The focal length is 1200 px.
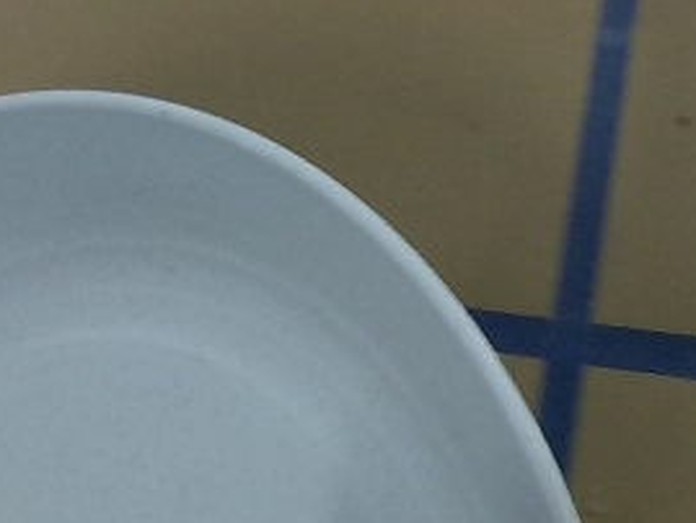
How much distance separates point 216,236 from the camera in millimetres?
218

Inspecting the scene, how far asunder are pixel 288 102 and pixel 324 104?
11 millimetres

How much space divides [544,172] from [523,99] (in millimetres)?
21

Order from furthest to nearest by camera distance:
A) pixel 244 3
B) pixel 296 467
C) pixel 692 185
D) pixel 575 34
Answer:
pixel 244 3
pixel 575 34
pixel 692 185
pixel 296 467

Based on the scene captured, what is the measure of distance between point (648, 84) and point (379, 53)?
7.5 centimetres

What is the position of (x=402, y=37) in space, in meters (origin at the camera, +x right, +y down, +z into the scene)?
(0.014, -0.060, 0.320)

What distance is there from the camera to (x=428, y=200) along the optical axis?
1.006 ft

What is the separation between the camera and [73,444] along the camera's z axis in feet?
0.747

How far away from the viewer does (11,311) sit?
23.4 cm

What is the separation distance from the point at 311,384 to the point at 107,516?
0.042 metres

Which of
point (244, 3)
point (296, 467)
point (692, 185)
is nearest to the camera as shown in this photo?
point (296, 467)

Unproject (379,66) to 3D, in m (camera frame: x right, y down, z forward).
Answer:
(0.008, -0.052, 0.321)

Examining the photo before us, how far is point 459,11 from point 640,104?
57 millimetres

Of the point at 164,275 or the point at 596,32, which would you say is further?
the point at 596,32

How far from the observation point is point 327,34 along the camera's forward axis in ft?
1.083

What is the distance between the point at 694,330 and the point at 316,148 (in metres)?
0.113

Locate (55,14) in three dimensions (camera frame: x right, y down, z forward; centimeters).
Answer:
(-8.6, -7.4, 37.1)

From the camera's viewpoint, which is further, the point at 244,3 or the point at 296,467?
the point at 244,3

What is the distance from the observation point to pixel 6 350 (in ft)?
0.773

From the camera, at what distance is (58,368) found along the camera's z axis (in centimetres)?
23.2

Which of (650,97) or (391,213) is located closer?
(650,97)

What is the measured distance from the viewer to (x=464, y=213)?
30.1 centimetres

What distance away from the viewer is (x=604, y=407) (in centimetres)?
27.6
